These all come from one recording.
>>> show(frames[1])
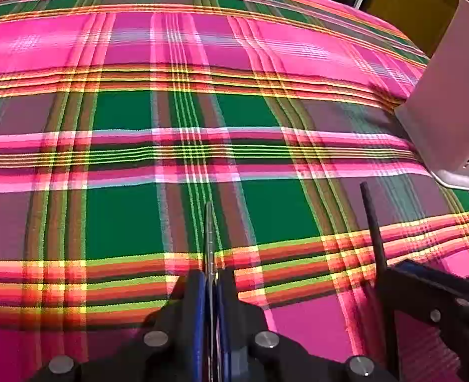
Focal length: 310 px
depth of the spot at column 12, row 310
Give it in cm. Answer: roughly 9.5cm
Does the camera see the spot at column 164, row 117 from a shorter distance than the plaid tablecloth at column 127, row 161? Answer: no
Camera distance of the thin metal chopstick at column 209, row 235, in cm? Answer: roughly 13.9cm
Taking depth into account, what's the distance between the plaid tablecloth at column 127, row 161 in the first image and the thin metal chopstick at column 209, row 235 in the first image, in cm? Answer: roughly 5.9cm
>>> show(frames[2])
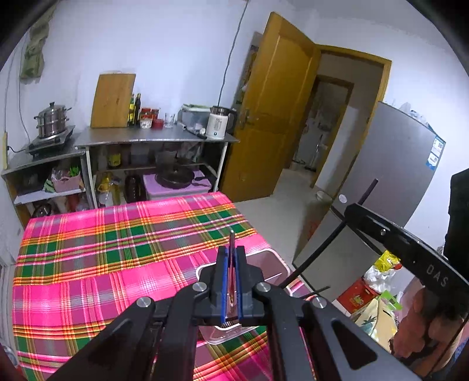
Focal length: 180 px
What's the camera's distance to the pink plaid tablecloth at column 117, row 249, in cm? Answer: roughly 36.9cm
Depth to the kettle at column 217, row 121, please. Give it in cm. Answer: roughly 119.0cm
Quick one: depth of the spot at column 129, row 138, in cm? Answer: roughly 95.0cm
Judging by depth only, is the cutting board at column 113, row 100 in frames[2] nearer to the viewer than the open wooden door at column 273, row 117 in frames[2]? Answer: yes
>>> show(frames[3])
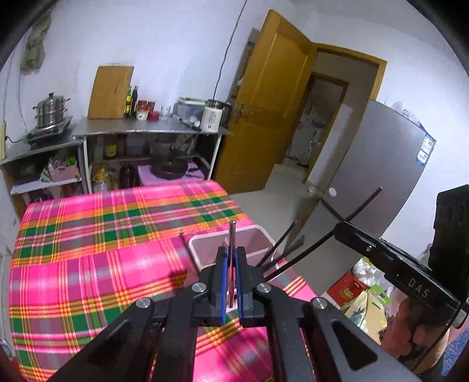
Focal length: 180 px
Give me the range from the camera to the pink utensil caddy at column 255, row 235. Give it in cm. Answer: roughly 36.0cm
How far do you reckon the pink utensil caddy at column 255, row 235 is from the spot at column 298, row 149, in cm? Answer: roughly 380.5cm
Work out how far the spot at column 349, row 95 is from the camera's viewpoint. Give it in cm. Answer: roughly 200.4cm
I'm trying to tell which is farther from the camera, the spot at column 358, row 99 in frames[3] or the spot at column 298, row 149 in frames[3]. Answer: the spot at column 298, row 149 in frames[3]
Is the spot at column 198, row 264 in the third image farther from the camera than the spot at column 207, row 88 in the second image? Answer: no
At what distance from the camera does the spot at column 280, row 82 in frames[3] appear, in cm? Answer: roughly 139.1cm
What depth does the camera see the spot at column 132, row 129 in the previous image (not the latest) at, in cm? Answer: roughly 111.8cm
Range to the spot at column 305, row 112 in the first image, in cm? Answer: roughly 21.7cm
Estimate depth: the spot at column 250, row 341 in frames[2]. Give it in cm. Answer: roughly 28.1cm
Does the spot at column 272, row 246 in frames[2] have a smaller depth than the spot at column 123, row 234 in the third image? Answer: no
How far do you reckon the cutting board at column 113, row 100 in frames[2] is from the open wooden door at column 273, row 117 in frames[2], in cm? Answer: roughly 140.9cm
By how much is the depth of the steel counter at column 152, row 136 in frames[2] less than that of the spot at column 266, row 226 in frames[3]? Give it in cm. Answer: 72.7cm
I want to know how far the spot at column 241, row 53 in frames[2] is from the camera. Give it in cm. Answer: roughly 127.4cm
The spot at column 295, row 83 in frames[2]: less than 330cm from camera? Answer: yes
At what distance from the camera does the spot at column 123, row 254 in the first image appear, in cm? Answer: roughly 12.4cm
